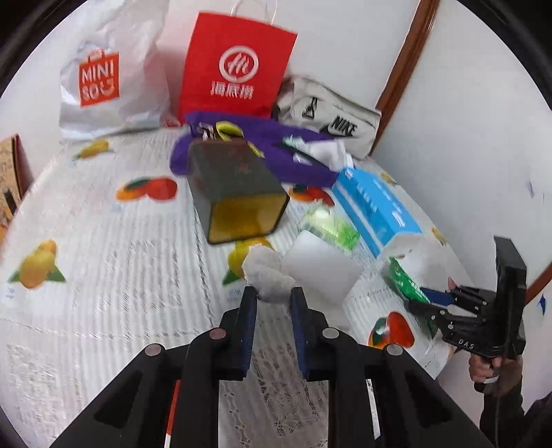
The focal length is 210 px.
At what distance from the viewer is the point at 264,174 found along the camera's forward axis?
21.1cm

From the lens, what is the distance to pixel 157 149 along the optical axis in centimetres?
29.8

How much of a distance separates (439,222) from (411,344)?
592 millimetres

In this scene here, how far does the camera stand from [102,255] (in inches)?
6.13

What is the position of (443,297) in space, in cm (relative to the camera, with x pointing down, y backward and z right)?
(7.9, -20.8, 22.9)

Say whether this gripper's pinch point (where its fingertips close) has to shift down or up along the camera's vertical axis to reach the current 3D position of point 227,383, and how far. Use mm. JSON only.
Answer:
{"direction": "down", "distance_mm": 71}

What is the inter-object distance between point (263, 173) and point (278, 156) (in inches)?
7.58

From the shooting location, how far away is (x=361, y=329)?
19.2 centimetres

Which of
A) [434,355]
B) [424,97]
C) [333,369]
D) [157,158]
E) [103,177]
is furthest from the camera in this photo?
[424,97]

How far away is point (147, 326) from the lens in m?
0.14

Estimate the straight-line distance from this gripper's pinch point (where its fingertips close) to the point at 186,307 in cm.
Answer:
7.8

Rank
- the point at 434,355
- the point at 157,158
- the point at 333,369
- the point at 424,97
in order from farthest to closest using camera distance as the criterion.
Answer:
the point at 424,97
the point at 157,158
the point at 434,355
the point at 333,369

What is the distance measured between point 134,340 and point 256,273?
111 millimetres

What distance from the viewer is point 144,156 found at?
275 mm

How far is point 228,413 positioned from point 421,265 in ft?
1.19

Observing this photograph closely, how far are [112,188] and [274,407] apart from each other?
299 millimetres

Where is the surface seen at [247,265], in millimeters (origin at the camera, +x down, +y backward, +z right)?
(16, -130, -15)

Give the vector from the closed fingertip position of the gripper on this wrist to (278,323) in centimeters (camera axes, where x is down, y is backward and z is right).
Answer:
(3.8, -4.3, 0.5)

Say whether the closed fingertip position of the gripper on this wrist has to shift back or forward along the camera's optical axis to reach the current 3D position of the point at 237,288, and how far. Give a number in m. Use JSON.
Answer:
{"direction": "forward", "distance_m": 0.054}

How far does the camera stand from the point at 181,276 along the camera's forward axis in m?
0.17

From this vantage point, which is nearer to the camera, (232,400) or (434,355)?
(232,400)

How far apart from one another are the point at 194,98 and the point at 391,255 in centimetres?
49.1

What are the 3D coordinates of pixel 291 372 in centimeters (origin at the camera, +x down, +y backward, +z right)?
(10.7, -14.6, 1.5)

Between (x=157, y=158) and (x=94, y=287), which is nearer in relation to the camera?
(x=94, y=287)

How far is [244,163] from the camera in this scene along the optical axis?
0.21 m

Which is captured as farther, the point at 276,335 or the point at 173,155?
the point at 173,155

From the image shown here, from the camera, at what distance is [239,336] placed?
0.08m
